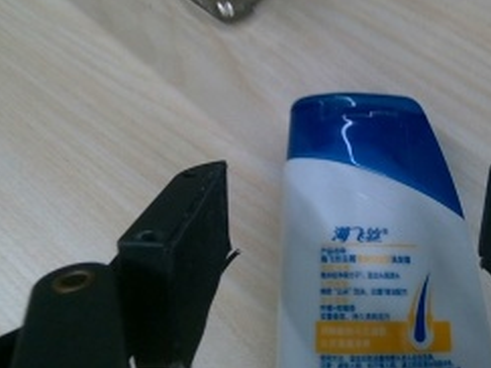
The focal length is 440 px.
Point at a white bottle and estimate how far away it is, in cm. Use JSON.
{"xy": [386, 340], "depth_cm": 10.4}
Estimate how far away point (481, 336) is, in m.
0.106
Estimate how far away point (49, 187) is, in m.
0.154
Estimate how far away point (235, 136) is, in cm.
16.1
